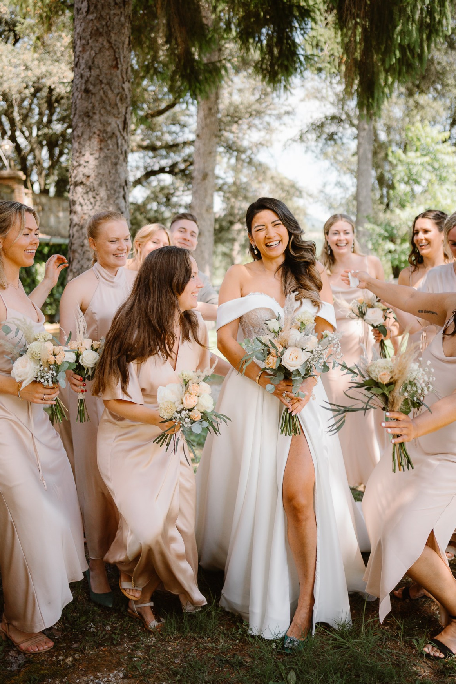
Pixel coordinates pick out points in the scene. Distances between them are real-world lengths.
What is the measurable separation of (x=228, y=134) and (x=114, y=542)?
2310 centimetres

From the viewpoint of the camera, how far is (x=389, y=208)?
2477 cm

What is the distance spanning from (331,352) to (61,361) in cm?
157

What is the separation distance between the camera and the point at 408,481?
336cm

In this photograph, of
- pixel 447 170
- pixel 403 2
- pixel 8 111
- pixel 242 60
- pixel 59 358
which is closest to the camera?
pixel 59 358

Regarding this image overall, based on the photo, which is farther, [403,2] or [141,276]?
[403,2]

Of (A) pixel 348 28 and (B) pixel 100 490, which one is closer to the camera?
(B) pixel 100 490

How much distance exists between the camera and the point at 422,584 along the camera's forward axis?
3.22 m

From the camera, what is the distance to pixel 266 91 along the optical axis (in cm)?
2196

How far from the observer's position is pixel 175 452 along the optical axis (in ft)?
10.9

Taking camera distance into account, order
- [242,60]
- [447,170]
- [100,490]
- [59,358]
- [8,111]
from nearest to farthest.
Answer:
[59,358], [100,490], [242,60], [447,170], [8,111]

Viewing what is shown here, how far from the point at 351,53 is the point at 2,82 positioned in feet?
66.8

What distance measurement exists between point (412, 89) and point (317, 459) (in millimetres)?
20717

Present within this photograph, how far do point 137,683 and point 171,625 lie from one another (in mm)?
464

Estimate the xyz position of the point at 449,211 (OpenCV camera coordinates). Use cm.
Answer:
(681, -399, 1698)

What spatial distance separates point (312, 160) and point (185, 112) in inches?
247

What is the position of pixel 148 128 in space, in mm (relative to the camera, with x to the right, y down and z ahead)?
(-3313, -8897, 23049)

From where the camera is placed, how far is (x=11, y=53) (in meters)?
21.0

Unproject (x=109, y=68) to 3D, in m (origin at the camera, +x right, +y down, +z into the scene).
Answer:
(-1.19, -2.74, 5.53)

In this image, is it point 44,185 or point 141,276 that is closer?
point 141,276

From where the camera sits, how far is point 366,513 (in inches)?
144

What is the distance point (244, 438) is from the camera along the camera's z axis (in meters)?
3.60

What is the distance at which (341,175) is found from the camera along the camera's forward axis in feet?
88.8
